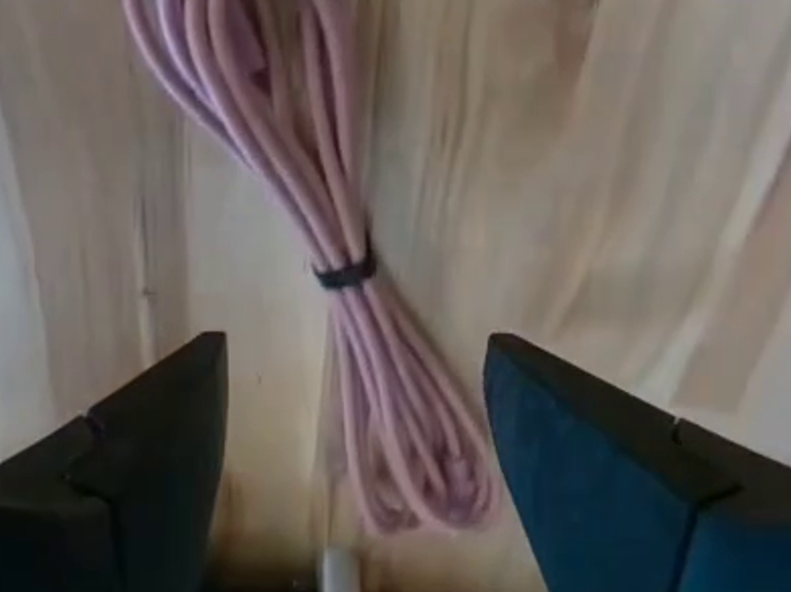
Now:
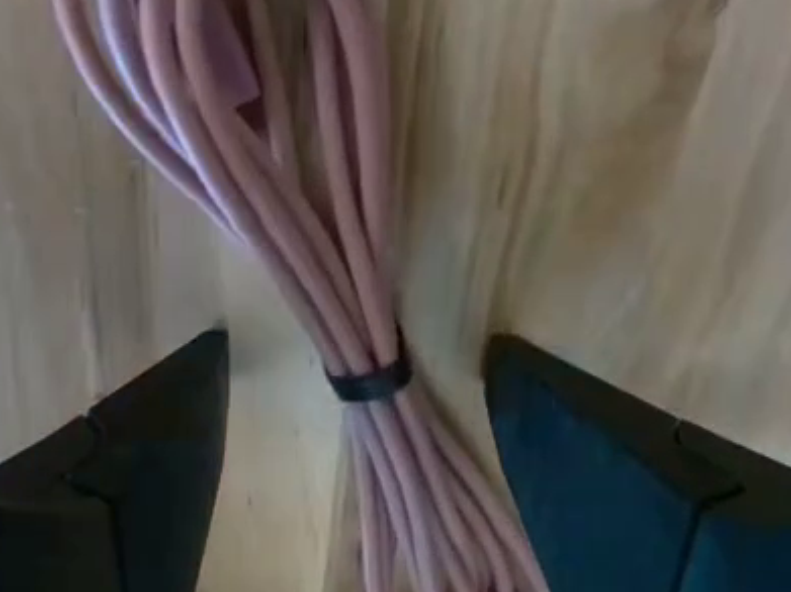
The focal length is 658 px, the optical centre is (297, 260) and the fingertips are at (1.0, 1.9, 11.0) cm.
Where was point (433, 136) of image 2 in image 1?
[392, 93]
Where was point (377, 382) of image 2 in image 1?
[350, 273]
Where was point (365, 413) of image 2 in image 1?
[341, 299]
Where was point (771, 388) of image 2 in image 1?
[656, 286]
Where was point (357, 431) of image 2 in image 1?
[336, 313]
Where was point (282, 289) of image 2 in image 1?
[281, 204]
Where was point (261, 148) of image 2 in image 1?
[268, 106]
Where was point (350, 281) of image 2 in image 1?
[330, 199]
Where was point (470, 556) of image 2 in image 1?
[427, 423]
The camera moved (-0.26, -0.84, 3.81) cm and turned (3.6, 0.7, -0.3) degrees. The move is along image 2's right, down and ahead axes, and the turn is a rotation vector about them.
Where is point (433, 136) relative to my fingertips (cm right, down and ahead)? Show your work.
In image 1: (392, 93)
Lens distortion: small
Without the rotation = (392, 93) rotated by (-3.6, -0.7, 0.3) degrees = (383, 137)
Disparity in x = 383 - 433 = -50 px
Pixels from centre = 383 - 297 = 86 px
Depth = (focal length × move right - pixels from centre × move ahead) / disparity = (658 × (-0.26) - 86 × 3.81) / (-50) = (-171.08 - 327.66) / (-50) = -498.74 / (-50) = 10.0 cm
Right of the camera = (x - centre x) × depth / focal length = (433 - 297) × 10.0 / 658 = 2.1 cm
Down from the camera = (y - centre y) × depth / focal length = (136 - 260) × 10.0 / 658 = -1.9 cm
Offset = (right, down, depth) - fingertips = (2.1, -1.9, 10.0) - (1.0, 1.9, 11.0) = (1.1, -3.8, -1.0) cm
Between the fingers? no
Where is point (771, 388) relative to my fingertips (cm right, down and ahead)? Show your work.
In image 1: (656, 286)
Lens distortion: small
Without the rotation = (656, 286) rotated by (-3.6, -0.7, 0.3) degrees = (647, 329)
Disparity in x = 647 - 771 = -124 px
Pixels from centre = 647 - 297 = 350 px
Depth = (focal length × move right - pixels from centre × move ahead) / disparity = (658 × (-0.26) - 350 × 3.81) / (-124) = (-171.08 - 1333.5) / (-124) = -1504.58 / (-124) = 12.1 cm
Right of the camera = (x - centre x) × depth / focal length = (771 - 297) × 12.1 / 658 = 8.7 cm
Down from the camera = (y - centre y) × depth / focal length = (388 - 260) × 12.1 / 658 = 2.4 cm
Offset = (right, down, depth) - fingertips = (8.7, 2.4, 12.1) - (1.0, 1.9, 11.0) = (7.7, 0.5, 1.1) cm
Between the fingers? no
